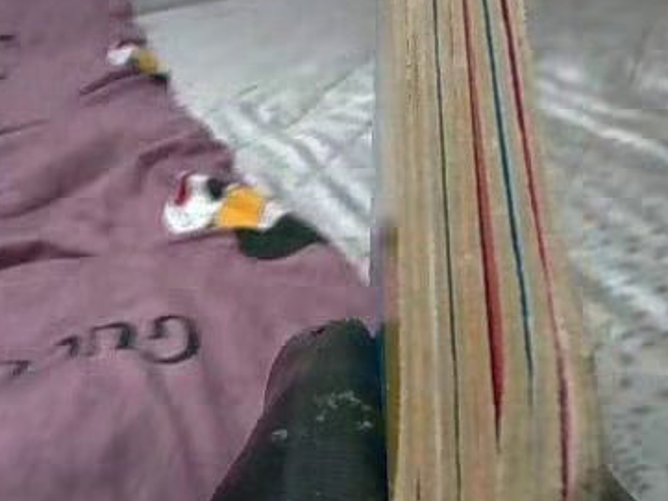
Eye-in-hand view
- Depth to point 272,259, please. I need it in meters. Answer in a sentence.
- Along the camera's viewing axis, point 272,259 is 0.409 m out.
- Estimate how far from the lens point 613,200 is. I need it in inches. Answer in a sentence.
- The distance from the camera to point 613,200 is 18.3 in.
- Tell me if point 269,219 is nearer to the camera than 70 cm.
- yes
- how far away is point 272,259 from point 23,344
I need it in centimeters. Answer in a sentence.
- Taking depth into account, point 23,344 and point 272,259 are 14.8 cm apart.
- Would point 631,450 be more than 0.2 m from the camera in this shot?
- yes
